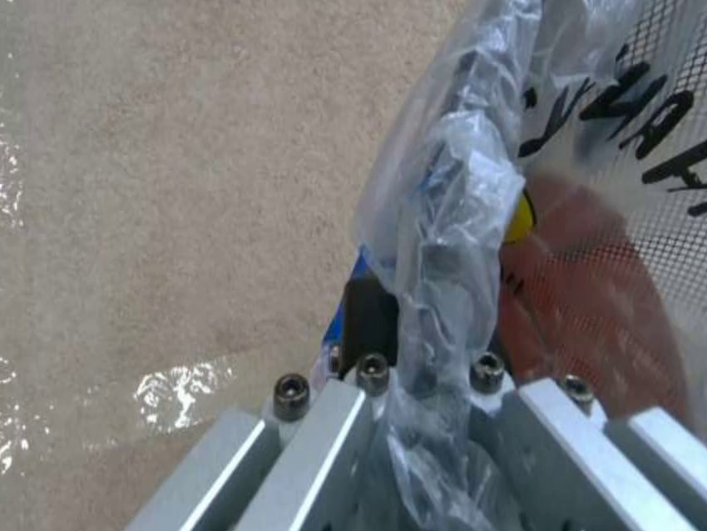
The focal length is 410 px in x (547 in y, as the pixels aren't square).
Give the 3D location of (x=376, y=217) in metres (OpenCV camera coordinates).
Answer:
(0.007, -0.011, 0.120)

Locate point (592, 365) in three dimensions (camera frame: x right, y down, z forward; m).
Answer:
(0.131, 0.041, 0.217)

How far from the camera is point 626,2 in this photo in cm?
13.6

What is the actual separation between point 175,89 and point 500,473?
474mm

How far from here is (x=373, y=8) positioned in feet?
1.82

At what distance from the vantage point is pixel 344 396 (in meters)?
0.09

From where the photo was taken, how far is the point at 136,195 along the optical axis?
0.42 metres

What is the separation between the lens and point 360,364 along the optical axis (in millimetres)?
100

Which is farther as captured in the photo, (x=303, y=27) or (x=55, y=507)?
(x=303, y=27)

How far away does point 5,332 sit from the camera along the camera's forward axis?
365mm

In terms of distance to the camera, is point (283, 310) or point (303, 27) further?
point (303, 27)

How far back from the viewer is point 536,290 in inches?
9.21

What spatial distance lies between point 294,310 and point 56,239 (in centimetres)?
23.1

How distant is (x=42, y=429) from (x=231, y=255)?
193 mm

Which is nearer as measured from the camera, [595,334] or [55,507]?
[595,334]

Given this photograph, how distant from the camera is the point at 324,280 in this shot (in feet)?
1.42

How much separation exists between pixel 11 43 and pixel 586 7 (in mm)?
547

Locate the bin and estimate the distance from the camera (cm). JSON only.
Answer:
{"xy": [600, 304], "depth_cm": 21.3}
